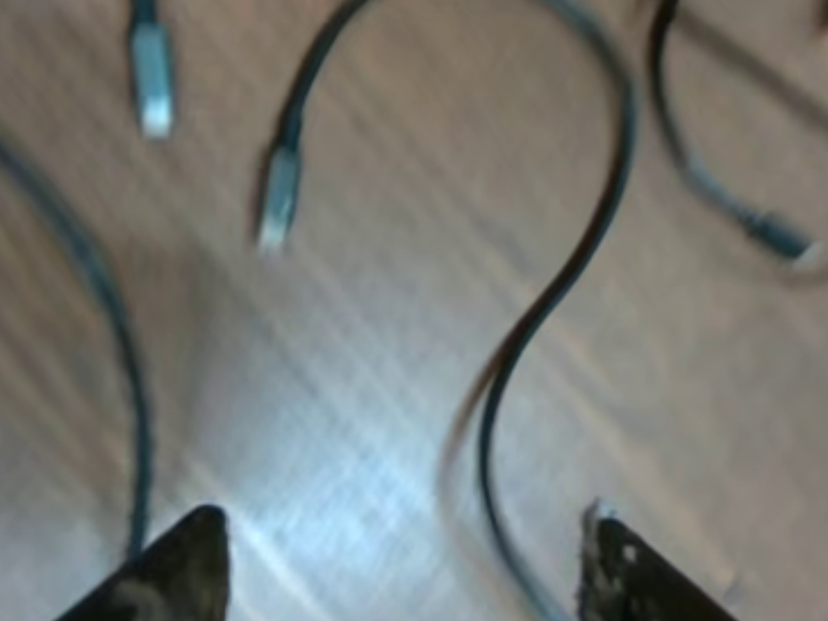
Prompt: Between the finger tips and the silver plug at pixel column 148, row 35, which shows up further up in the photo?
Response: the silver plug at pixel column 148, row 35

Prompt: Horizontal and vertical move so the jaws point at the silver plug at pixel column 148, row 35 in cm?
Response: 7.7cm left / 4.4cm up

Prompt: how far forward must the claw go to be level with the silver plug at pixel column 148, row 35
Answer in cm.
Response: 15.3cm

